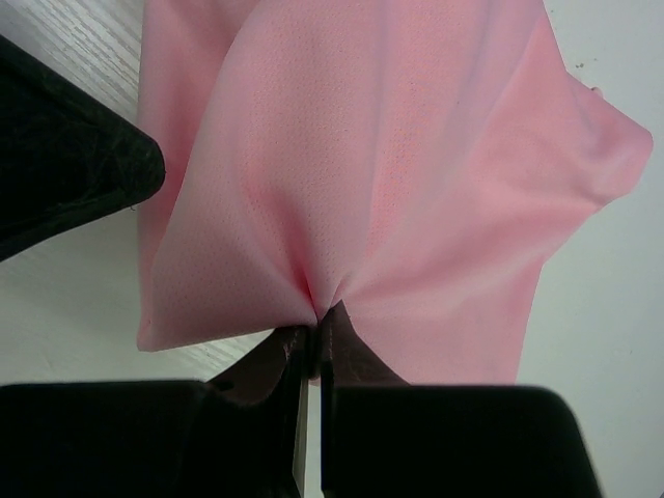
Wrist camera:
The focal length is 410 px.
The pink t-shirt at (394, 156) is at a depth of 139 mm.
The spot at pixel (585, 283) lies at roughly 288 mm from the camera.
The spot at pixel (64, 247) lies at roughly 152 mm from the camera.
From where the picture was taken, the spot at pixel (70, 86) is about 71 mm away.
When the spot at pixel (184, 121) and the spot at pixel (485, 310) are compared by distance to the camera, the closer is the spot at pixel (184, 121).
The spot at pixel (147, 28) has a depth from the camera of 122 mm.
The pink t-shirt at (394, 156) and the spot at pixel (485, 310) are 110 mm apart.
